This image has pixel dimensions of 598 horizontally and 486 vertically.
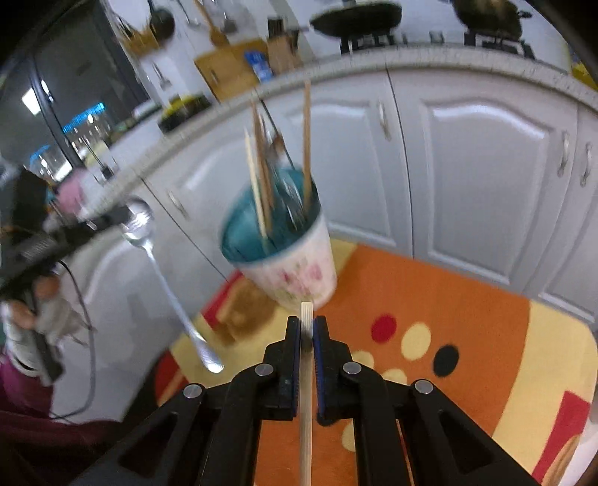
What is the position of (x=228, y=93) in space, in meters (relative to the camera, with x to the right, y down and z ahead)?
(-0.309, -0.733, 0.745)

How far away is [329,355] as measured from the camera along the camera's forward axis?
0.290 feet

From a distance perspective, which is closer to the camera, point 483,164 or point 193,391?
point 193,391

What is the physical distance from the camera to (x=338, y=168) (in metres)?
0.686

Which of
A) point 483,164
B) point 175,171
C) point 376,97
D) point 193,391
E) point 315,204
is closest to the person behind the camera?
point 193,391

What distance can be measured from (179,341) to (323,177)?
0.675 meters

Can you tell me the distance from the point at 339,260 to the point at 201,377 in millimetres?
254

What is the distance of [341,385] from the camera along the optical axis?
0.242 ft

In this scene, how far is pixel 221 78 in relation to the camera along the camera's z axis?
0.695m

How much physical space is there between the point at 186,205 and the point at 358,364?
649 mm

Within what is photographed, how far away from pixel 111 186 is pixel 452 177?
82.8 cm

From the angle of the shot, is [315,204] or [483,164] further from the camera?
[483,164]

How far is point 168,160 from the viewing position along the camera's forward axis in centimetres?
49.6

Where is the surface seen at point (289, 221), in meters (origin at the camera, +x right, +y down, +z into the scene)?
(-0.013, -0.051, 0.263)

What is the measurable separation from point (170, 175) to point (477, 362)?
0.719 meters

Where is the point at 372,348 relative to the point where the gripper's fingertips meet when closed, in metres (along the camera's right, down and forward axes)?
(0.073, 0.049, 0.091)

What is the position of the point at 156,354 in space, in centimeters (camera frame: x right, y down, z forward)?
(-49.8, 30.4, 63.6)

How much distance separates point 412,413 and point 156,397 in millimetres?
382

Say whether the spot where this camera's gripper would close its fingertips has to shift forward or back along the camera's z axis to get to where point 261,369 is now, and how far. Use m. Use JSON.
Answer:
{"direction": "back", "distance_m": 0.051}

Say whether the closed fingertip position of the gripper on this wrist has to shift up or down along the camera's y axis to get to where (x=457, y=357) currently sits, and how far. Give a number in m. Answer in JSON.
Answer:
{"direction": "down", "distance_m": 0.054}

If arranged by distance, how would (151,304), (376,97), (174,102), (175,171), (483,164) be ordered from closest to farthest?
1. (483,164)
2. (376,97)
3. (175,171)
4. (151,304)
5. (174,102)

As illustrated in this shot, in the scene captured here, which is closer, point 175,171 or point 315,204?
point 315,204

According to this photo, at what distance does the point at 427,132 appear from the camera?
1.327 ft

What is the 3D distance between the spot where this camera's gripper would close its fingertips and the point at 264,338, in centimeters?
16.5

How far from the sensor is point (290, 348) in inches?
3.62

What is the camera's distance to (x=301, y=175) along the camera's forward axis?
22.1cm

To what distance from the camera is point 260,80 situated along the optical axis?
78.8 cm
